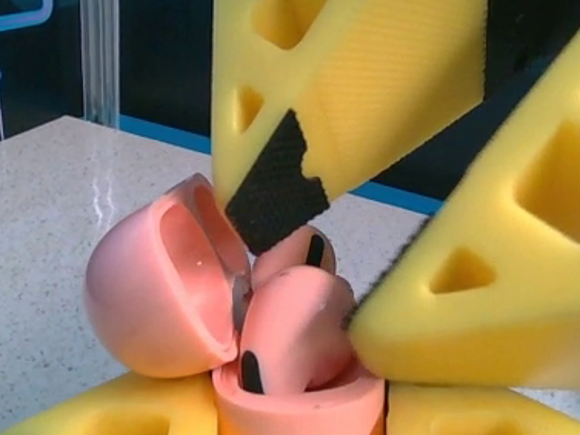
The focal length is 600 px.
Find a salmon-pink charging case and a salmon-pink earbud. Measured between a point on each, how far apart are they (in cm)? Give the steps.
Salmon-pink charging case: pixel (163, 271), depth ≈ 6.4 cm
Salmon-pink earbud: pixel (297, 348), depth ≈ 7.1 cm
Offset across the image ≈ 1.8 cm
Depth offset = 7.1 − 6.4 = 0.7 cm
Distance = √(offset across the image² + depth offset²) = √(1.8² + 0.7²) = 1.9 cm
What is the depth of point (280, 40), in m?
0.088
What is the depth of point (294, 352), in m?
0.071
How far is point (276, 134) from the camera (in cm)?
7.6
